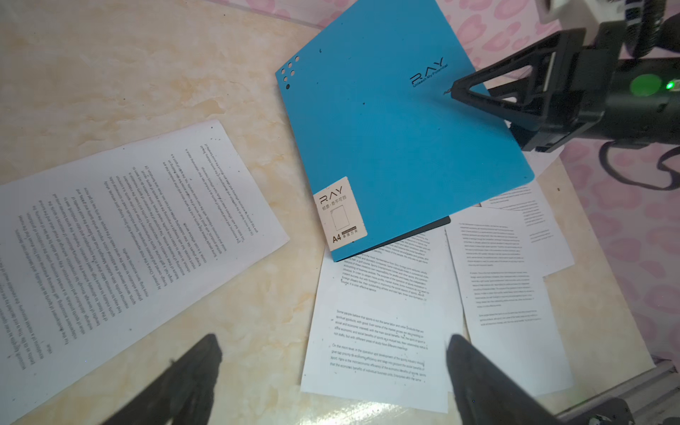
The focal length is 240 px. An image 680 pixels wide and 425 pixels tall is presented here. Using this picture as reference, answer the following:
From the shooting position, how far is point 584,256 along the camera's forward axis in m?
0.527

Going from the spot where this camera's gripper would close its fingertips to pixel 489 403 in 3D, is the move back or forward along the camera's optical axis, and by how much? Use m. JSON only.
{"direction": "back", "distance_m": 0.024}

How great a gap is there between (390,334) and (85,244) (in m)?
0.379

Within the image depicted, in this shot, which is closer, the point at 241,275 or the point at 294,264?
the point at 241,275

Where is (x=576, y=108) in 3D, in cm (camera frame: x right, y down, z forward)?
(18.4, -7.3, 17.9)

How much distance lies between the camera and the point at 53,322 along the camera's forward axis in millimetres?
232

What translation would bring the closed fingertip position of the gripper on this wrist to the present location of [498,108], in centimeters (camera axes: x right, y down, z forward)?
(14.7, -13.6, 11.3)

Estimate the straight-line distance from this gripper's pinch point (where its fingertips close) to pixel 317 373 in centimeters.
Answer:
23.5

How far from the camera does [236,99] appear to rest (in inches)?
14.89

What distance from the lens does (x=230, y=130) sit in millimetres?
356

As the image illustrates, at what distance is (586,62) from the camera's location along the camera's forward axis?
0.173 m

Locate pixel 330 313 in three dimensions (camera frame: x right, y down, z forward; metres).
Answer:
(0.000, 0.125, 0.316)

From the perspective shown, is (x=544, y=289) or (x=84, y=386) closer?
(x=84, y=386)

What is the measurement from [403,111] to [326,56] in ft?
0.513

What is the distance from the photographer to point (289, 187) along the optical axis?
1.166 ft

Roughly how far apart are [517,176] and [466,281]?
0.229 meters

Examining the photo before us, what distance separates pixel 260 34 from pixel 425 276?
49.6 cm

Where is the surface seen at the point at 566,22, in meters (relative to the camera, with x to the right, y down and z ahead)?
(0.219, -0.164, 0.220)

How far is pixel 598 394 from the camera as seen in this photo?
0.413 metres

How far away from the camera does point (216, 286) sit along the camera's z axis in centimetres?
28.3

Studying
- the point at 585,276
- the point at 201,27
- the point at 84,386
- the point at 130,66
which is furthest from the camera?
the point at 585,276

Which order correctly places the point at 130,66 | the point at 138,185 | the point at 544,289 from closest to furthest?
the point at 138,185 < the point at 130,66 < the point at 544,289

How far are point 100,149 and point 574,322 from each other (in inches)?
31.89

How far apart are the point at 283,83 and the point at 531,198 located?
0.572 metres

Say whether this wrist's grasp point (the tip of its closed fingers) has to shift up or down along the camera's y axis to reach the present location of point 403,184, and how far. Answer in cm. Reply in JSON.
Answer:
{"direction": "up", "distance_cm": 8.2}

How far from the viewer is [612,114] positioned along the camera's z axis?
183 millimetres
